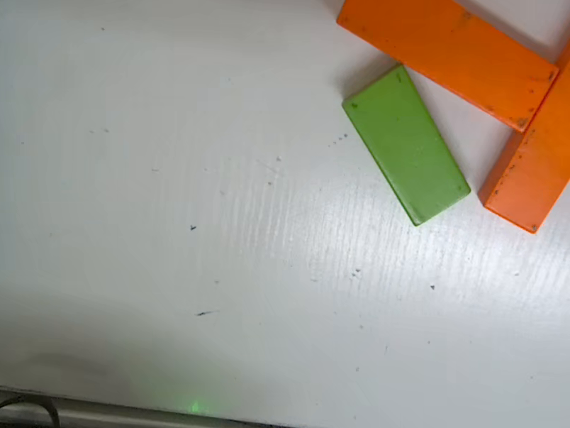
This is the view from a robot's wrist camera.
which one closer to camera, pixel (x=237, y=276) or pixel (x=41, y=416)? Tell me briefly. Pixel (x=237, y=276) is the nearer one.
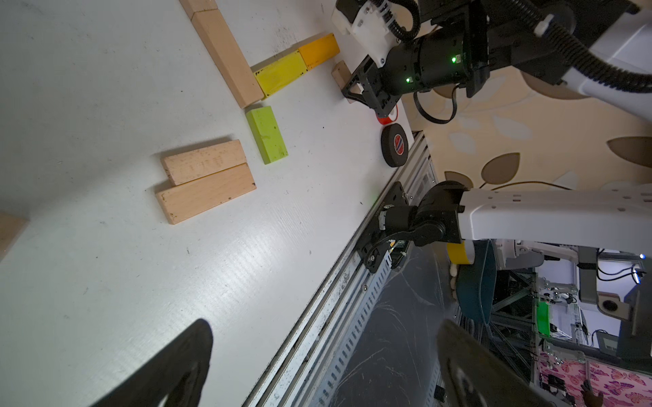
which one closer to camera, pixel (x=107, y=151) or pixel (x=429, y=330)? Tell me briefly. Pixel (x=107, y=151) is the nearer one.
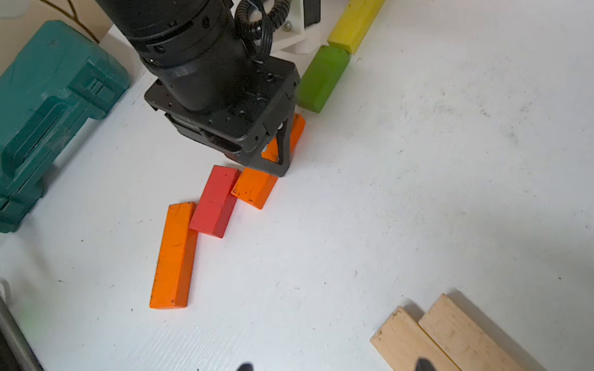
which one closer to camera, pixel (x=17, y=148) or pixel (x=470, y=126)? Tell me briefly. Pixel (x=470, y=126) is the nearer one.
